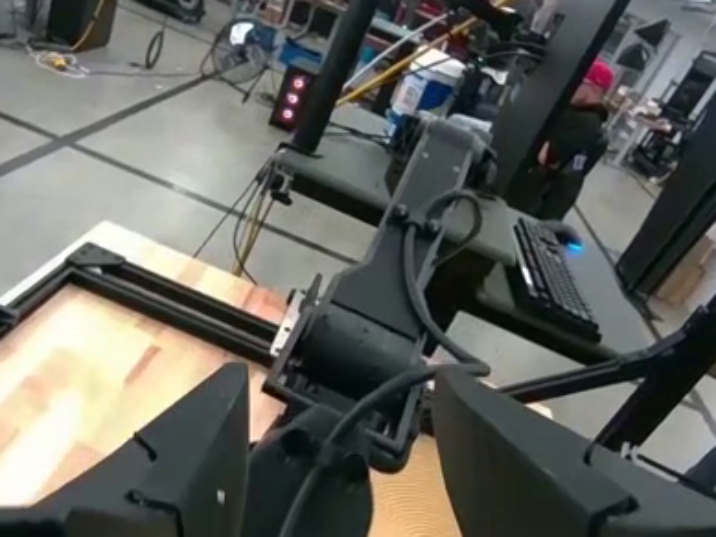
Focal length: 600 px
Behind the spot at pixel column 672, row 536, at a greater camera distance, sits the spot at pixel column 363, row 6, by 97.6 cm.
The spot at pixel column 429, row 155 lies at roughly 42.6 cm from the camera.
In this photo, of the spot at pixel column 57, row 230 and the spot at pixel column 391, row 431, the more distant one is the spot at pixel column 57, row 230.
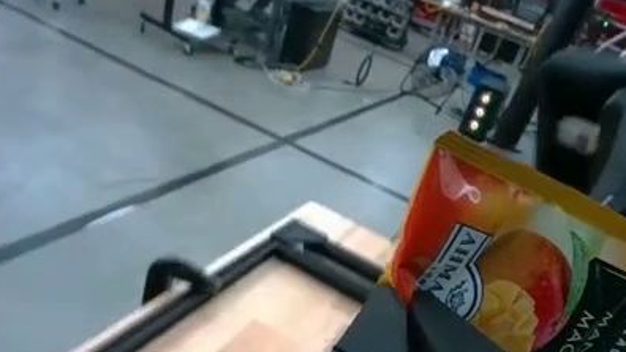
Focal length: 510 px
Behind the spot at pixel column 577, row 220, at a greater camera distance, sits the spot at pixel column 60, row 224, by 192.2 cm.
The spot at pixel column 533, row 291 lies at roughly 10.3 cm from the camera.
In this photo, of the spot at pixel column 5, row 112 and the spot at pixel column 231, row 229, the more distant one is the spot at pixel column 5, row 112.
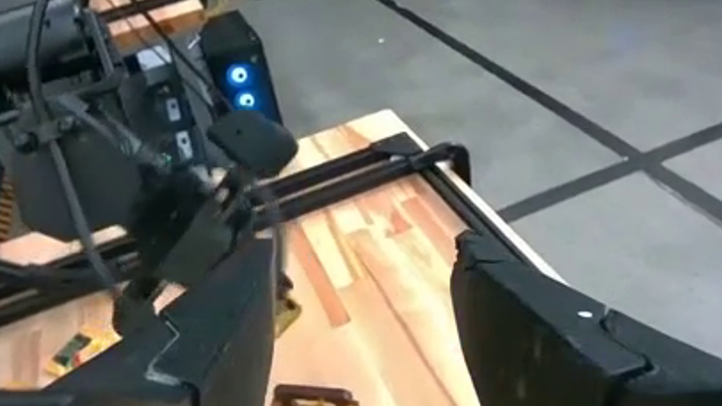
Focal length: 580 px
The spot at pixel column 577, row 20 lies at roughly 313.9 cm from the camera.
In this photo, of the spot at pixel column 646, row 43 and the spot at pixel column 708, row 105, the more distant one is the spot at pixel column 646, row 43.
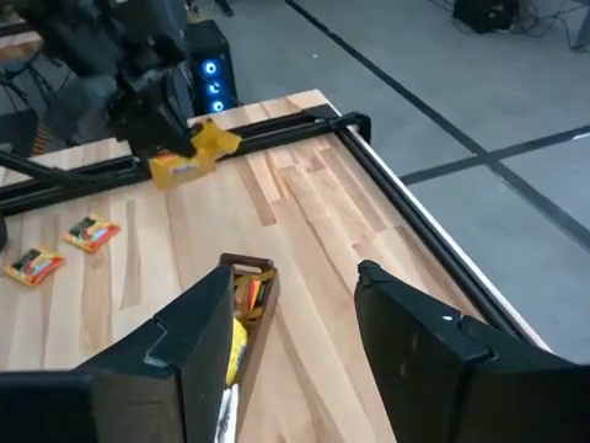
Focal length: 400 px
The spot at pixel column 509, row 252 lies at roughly 169.6 cm from the camera.
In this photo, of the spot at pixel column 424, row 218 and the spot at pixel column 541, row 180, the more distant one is the spot at pixel column 541, row 180.
